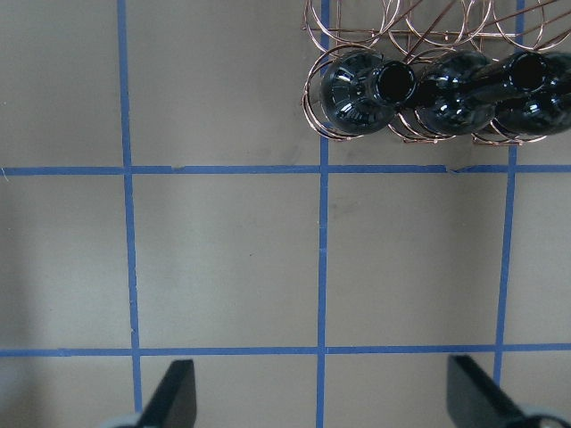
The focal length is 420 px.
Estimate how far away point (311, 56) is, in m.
0.500
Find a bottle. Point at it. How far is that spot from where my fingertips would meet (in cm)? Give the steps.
Where the fingertips would meet: at (317, 363), depth ≈ 16.0 cm
Bottle: at (350, 100), depth ≈ 33.7 cm
Ahead = object depth − fingertip depth = 33.7 − 16.0 = 17.7 cm
Right of the fingertips ≈ 3.9 cm
Down from the fingertips ≈ -15.0 cm
Straight-line distance = √(ahead² + right² + down²) = √(17.7² + 3.9² + (-15.0)²) = 23.5 cm
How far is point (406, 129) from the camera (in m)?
0.508
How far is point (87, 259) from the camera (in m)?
0.531
